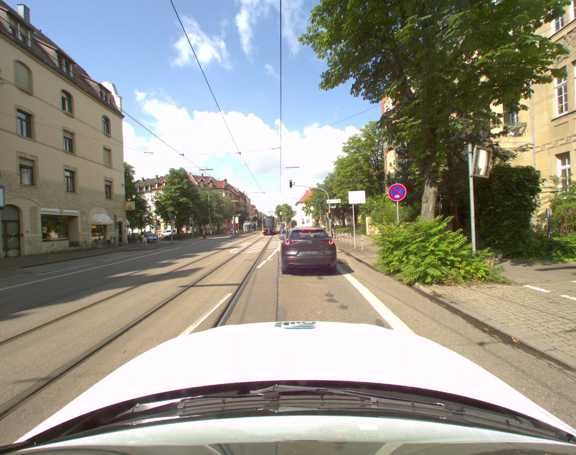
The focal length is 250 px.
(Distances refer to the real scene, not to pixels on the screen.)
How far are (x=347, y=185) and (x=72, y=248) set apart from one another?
3014 cm

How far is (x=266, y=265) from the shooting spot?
10.1m

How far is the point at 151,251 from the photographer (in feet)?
73.8

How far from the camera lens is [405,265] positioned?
7.17 m

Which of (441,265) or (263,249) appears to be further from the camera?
(263,249)

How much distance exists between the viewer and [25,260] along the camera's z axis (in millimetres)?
16555

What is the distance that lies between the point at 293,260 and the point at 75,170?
25598mm

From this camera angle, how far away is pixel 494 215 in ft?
28.4

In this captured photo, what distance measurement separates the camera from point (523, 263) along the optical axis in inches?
299

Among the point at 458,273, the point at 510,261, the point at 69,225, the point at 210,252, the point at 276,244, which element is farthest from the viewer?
the point at 69,225

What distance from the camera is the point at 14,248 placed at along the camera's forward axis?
1808 centimetres

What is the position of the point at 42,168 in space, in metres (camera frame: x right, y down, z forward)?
(-19.09, -4.57, 20.10)

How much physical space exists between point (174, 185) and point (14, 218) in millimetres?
30155

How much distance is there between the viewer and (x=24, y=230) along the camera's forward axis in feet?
60.7

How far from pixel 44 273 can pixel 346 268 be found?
47.7ft

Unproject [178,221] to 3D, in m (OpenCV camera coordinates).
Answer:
(-20.20, -1.22, 47.48)

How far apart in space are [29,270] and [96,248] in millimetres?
13732

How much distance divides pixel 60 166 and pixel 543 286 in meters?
30.3

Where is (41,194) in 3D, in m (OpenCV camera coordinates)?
(-18.99, -2.51, 19.99)

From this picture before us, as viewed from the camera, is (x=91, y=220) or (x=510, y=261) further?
(x=91, y=220)

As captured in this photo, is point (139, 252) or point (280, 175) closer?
point (280, 175)

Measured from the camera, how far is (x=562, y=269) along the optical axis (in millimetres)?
6521

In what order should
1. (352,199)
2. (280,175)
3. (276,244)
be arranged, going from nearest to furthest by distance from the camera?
(352,199), (280,175), (276,244)
